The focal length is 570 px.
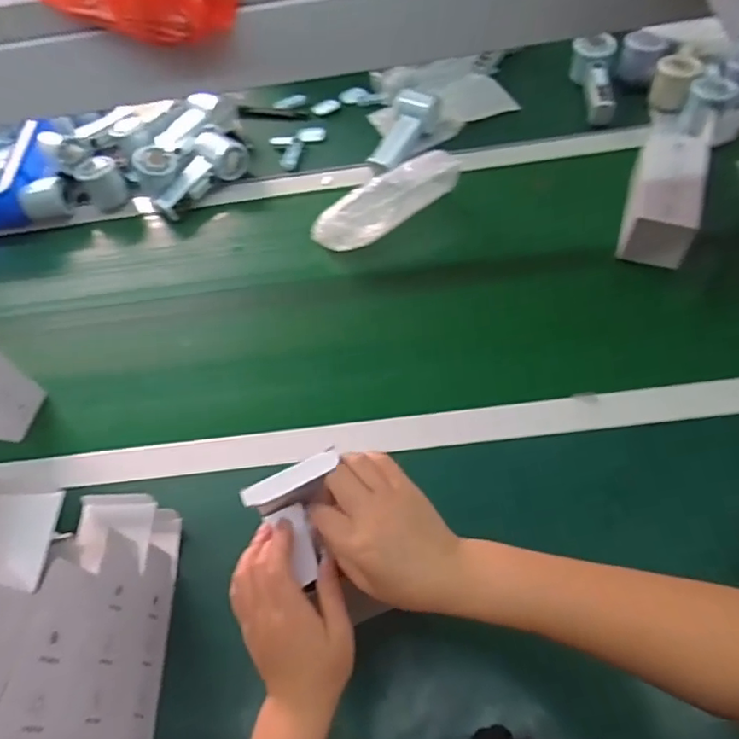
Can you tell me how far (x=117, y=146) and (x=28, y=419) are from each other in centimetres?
47.5

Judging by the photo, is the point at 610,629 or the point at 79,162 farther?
the point at 79,162

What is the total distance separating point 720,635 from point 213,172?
2.777ft

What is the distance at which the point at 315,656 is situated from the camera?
0.379 m

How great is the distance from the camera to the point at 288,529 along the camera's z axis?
41.3 cm

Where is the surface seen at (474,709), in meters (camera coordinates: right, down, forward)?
(0.090, 0.291, 0.490)

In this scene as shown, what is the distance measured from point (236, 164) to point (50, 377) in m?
0.426

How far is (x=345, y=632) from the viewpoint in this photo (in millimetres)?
393

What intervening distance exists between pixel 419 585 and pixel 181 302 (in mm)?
541

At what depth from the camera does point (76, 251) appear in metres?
0.968

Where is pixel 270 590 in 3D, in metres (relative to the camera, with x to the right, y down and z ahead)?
(-0.065, 0.145, 0.376)

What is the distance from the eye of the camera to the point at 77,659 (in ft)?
1.356

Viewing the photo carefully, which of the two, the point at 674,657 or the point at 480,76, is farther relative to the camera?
the point at 480,76

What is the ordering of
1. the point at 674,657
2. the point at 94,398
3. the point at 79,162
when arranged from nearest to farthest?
the point at 674,657 < the point at 94,398 < the point at 79,162

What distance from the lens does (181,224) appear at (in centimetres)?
88.4

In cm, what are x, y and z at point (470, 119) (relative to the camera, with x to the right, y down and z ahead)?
(16.6, -41.0, 94.0)

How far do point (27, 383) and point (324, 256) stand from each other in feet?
1.363

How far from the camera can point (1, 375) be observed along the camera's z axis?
2.134 ft

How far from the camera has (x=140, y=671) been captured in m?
0.496

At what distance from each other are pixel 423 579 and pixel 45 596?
25.5 cm

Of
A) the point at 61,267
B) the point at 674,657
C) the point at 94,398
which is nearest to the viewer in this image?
the point at 674,657

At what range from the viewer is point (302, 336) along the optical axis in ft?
2.648

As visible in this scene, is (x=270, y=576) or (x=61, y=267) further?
(x=61, y=267)
